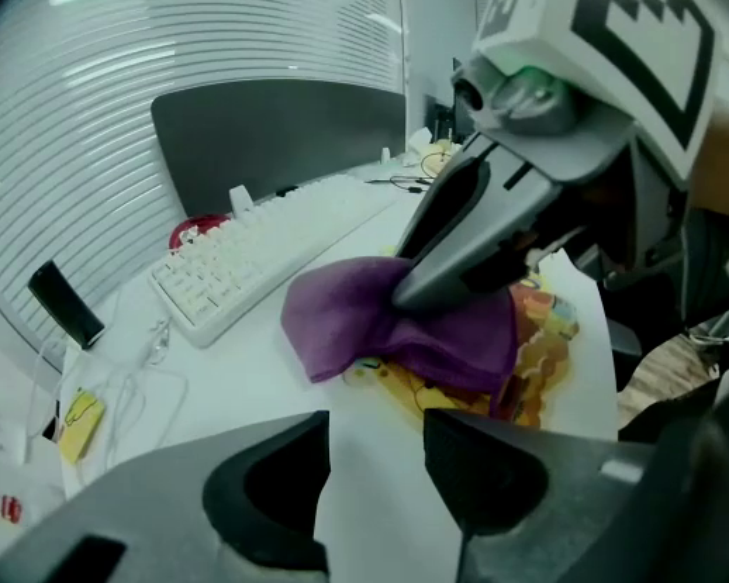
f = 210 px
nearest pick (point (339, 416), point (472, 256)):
point (472, 256)
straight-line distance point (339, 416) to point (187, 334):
5.3 inches
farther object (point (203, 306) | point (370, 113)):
point (370, 113)
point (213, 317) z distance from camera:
5.8 inches
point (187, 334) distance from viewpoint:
5.5 inches
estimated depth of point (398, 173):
21.3 inches
